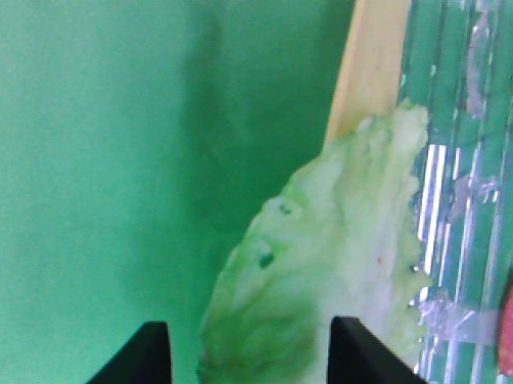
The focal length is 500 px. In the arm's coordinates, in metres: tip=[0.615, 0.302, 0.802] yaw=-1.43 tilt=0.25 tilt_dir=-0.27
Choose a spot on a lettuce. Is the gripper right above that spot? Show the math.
Lettuce: pixel (330, 266)
Spot straight below the gripper: (245, 355)
Offset right in the picture ≈ 0.021 m
Offset up in the picture ≈ 0.020 m
Picture right, in the arm's axes = (cos(yaw), sin(yaw)) = (cos(-1.43), sin(-1.43)) = (0.140, -0.990)
Picture up, in the arm's axes = (-sin(yaw), cos(yaw)) = (0.990, 0.140)
Move = offset right · picture right + offset up · picture up = 0.021 · (0.140, -0.990) + 0.020 · (0.990, 0.140) = (0.023, -0.018) m
New position = tip + move = (0.615, 0.302) + (0.023, -0.018) = (0.638, 0.284) m
Length of the move = √(0.023² + (-0.018)²) = 0.029 m
Lined up (within 0.02 m)? 0.029 ≥ 0.02, so no
